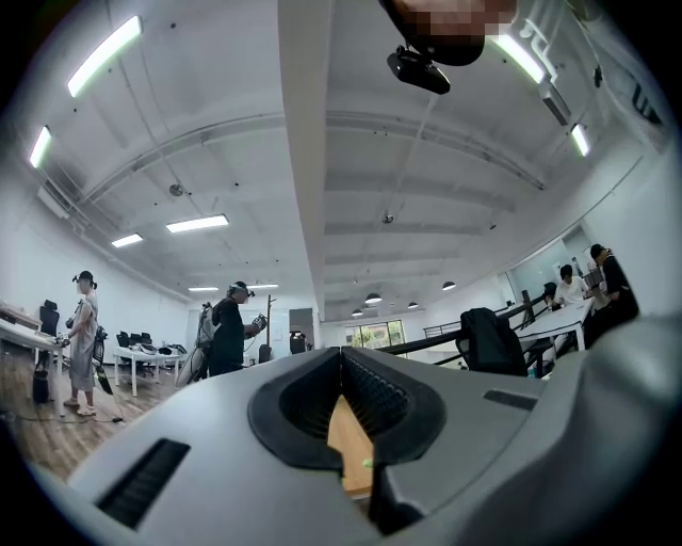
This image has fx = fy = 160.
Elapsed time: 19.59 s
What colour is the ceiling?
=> The ceiling is white.
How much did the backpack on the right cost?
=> Can't tell from the photo.
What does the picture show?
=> A fisheye view from a gripper shows a large room with people standing on the left, others at a table on the right, and lights overhead.
Looking at this photo, would you say the spot at column 480, row 260 is nearer to the camera than the spot at column 217, row 208? (Y/N)
=> N.
What's the z-distance of the white beam located at column 305, row 159 from the camera in centimeters? Tell me briefly.
=> 92 centimeters.
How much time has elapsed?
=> The elapsed time is 19.59 s.
What is the depth value of the spot at column 428, row 164 in centimeters? Tell me briefly.
=> It's about 235 centimeters away.
Is the separation between the spot at column 277, row 241 and the camera under 240 centimeters? (Y/N)
=> N.
